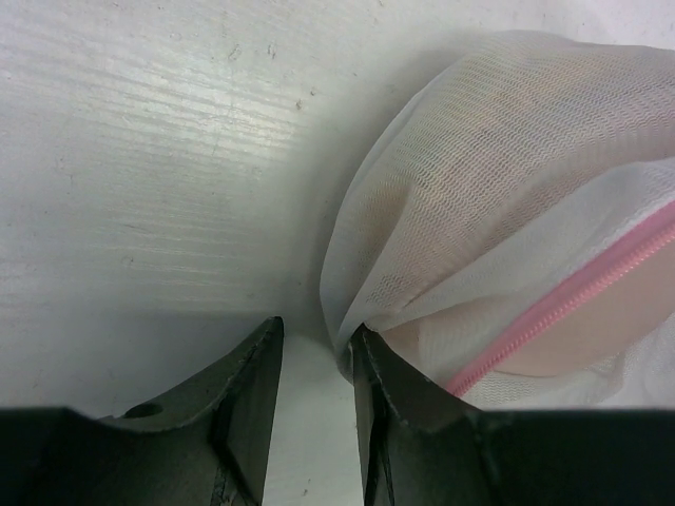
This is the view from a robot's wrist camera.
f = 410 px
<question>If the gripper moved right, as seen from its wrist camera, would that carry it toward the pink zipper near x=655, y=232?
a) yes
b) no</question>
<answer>a</answer>
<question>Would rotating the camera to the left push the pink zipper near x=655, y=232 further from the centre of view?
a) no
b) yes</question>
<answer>b</answer>
